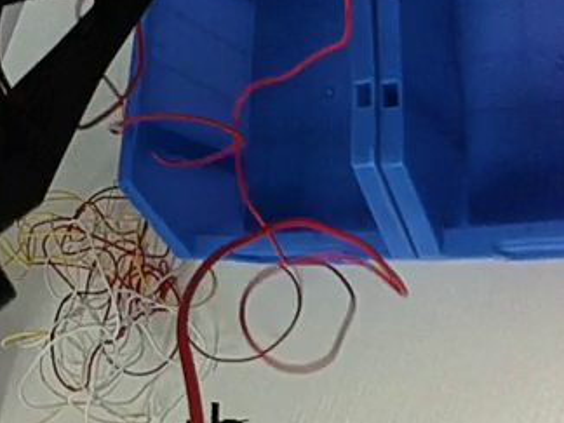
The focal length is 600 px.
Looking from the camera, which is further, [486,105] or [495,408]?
[486,105]

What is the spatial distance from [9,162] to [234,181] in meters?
0.289

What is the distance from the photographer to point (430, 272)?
13.61 inches

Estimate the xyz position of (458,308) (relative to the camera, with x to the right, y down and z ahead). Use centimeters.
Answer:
(10.2, 5.7, 33.4)

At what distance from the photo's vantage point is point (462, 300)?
333 millimetres

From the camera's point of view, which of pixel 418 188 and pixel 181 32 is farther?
pixel 181 32

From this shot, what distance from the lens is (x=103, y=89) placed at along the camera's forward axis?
50.5 cm

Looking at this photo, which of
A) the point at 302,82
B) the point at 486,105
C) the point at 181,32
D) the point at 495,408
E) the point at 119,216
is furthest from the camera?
the point at 119,216

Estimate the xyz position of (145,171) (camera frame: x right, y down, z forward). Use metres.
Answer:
(-0.077, -0.022, 0.331)

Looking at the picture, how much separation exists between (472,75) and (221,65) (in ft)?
0.548

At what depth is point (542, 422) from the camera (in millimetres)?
299

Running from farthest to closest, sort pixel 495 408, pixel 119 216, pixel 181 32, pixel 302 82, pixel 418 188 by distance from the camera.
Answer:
1. pixel 119 216
2. pixel 302 82
3. pixel 181 32
4. pixel 495 408
5. pixel 418 188

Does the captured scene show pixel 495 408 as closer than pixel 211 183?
Yes

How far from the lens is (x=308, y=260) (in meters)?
0.358

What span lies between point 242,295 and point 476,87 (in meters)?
0.203

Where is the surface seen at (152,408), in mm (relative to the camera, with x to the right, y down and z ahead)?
(-94, 150, 428)

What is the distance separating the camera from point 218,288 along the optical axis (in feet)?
1.367

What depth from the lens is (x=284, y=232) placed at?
34.2 cm

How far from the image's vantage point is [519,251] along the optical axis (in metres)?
0.282

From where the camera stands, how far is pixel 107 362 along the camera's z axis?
45.7 centimetres

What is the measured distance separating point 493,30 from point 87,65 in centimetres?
27.2

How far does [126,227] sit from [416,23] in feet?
0.944

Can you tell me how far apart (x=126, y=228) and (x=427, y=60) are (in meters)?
0.281
